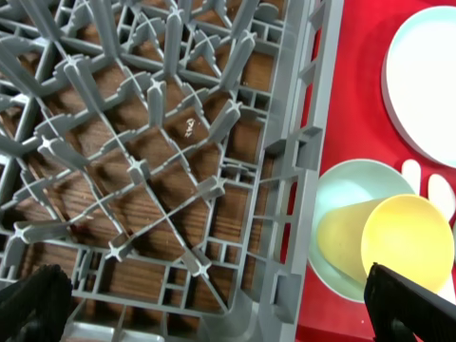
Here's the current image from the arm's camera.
Input: Say the depth of the white plastic utensil at 442,196.
a. 322mm b. 165mm
Output: a.
Input: How far are the gripper fingertips from the small yellow cup at 391,232?
a. 344mm b. 119mm c. 203mm
Output: c.
Input: How far to the left or right of where the gripper is pointing is the white plastic utensil at 442,196?
a. right by 236mm b. left by 236mm
Output: a.
